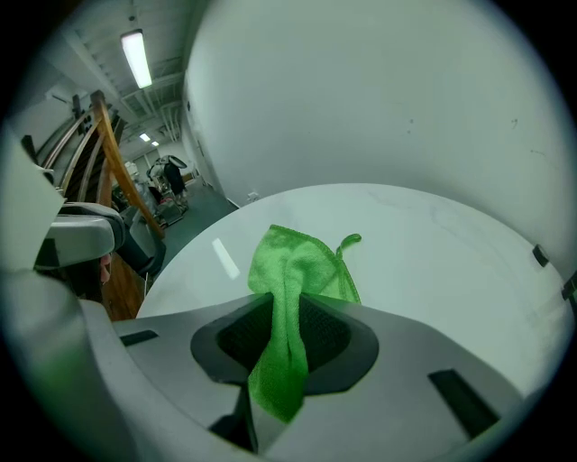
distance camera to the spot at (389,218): 7.2 in.
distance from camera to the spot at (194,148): 101.6 in.
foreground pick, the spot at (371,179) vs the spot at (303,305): The spot at (303,305).
